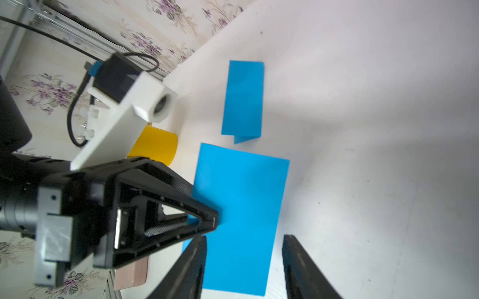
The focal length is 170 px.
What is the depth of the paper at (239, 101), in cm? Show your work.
True span ≈ 5.8 cm
Edge pixels: (225, 101), (262, 103)
Span in pixels = √((262 - 225)² + (103 - 101)²) = 37 px
Distance = focal length × true span / span in pixels = 170 × 5.8 / 37 = 26.6 cm
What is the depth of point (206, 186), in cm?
14.5
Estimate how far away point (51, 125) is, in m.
0.535
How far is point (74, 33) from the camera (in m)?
0.553
